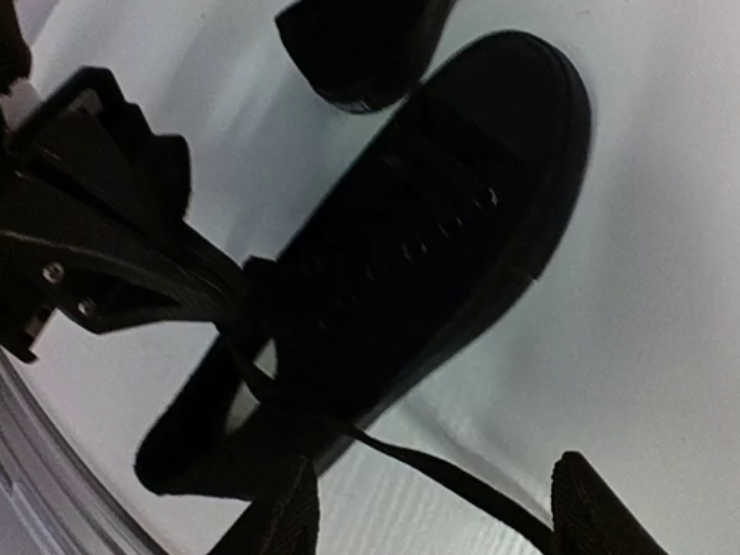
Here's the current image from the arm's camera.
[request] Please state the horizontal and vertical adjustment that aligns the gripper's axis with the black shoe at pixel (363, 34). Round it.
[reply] Left 4 centimeters, up 6 centimeters.
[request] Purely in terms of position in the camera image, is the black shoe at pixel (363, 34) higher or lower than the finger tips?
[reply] Higher.
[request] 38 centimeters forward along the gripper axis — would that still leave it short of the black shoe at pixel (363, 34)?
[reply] No.
